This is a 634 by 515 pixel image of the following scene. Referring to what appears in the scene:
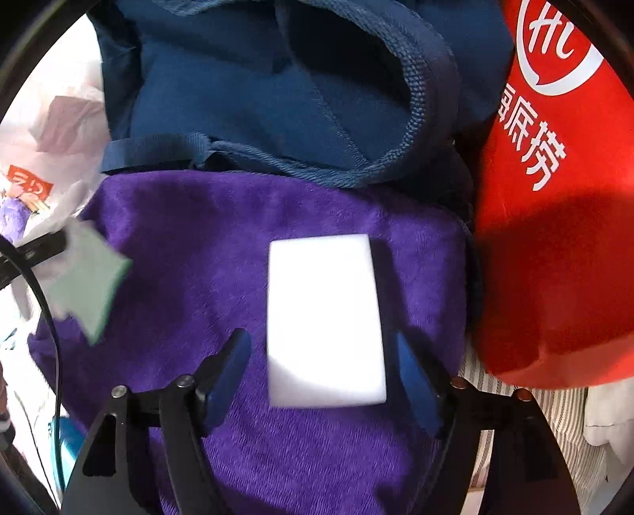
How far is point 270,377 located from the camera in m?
0.096

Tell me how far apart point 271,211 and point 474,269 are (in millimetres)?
122

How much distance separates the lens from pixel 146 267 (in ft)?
0.508

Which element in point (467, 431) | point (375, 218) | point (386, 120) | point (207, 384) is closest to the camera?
point (467, 431)

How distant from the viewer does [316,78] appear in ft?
0.370

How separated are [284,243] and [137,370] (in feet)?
0.457

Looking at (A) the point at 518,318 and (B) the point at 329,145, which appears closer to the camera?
(A) the point at 518,318

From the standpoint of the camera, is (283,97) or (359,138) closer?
(359,138)

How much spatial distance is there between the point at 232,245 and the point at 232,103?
11.5 cm

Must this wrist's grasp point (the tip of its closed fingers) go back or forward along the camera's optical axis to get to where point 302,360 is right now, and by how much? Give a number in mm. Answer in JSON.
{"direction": "back", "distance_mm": 32}

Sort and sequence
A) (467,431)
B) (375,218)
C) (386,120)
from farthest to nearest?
(375,218) > (386,120) > (467,431)

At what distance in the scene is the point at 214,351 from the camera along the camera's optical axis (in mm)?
129

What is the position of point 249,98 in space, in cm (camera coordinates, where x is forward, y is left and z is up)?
(14.9, 5.7, 13.3)

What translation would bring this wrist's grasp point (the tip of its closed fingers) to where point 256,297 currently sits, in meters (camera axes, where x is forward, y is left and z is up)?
(0.011, 0.040, 0.020)

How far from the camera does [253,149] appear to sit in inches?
4.25

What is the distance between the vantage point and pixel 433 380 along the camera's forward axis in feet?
0.242

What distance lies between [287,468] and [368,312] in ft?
0.322

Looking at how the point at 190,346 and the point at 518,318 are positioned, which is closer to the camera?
the point at 518,318

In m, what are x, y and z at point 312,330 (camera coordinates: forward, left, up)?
(0.101, 0.004, -0.026)

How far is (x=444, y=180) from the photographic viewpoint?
111 mm

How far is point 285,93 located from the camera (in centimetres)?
13.8

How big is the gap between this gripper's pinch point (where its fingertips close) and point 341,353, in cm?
3.3

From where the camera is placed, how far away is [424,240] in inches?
4.69

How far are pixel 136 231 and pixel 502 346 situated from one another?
269 millimetres

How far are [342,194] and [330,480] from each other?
0.157m

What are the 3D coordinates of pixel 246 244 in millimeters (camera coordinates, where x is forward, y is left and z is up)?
(153, 49, 17)

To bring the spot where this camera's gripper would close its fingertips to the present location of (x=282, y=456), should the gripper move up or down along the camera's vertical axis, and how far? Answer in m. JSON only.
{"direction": "down", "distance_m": 0.065}
